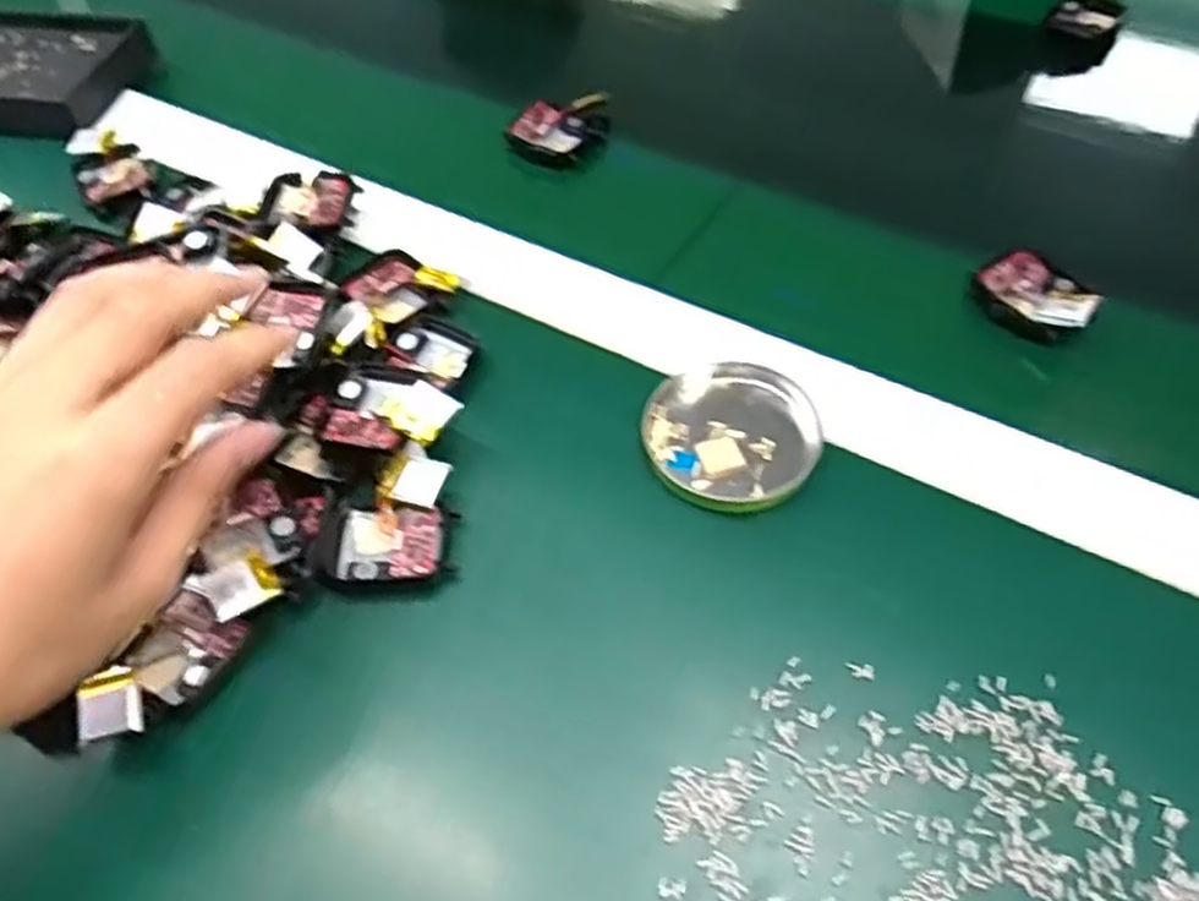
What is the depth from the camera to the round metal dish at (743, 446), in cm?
35.7
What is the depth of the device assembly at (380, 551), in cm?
33.2
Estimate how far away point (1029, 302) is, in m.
0.388
